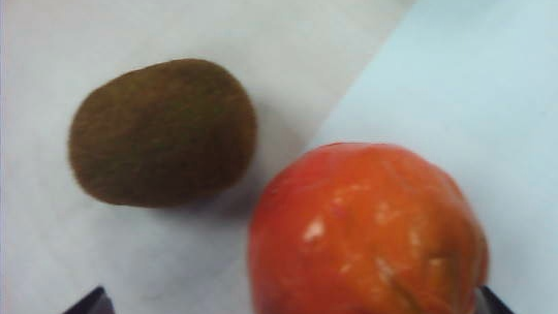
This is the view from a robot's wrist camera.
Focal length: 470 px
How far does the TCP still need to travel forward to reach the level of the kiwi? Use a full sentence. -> Projected onto the approach axis, the distance from the fingertips to the kiwi comes to 2.9 in.
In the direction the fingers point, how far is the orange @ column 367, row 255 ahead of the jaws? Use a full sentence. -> Only counting the approach direction, the orange @ column 367, row 255 is forward of the fingertip plane by 0.9 in.
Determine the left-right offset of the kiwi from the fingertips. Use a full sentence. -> Seen from the wrist camera, the kiwi is offset from the fingertips by 2.1 in to the left.
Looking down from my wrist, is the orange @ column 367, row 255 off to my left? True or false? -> False
